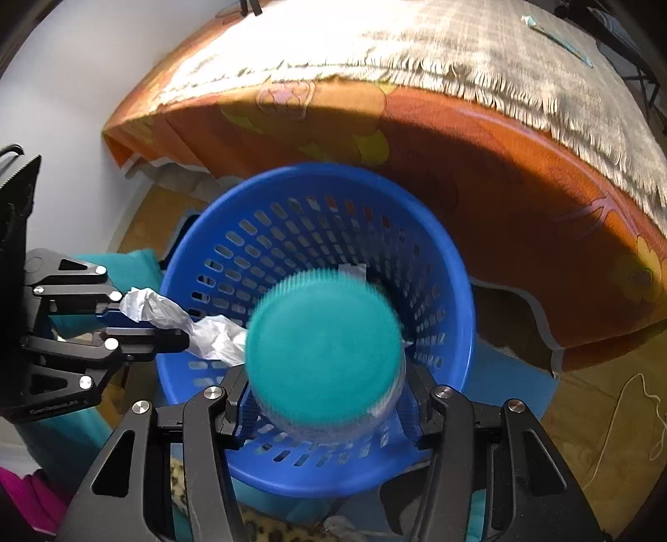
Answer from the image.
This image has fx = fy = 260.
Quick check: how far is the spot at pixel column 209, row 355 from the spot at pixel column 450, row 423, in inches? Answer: 5.1 in
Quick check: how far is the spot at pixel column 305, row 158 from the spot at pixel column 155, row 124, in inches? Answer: 11.0 in
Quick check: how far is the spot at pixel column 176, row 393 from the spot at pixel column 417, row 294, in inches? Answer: 9.7 in
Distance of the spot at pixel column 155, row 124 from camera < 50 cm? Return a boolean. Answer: True
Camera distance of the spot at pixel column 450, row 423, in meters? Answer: 0.060 m
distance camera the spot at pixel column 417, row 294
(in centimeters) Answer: 25.0 cm
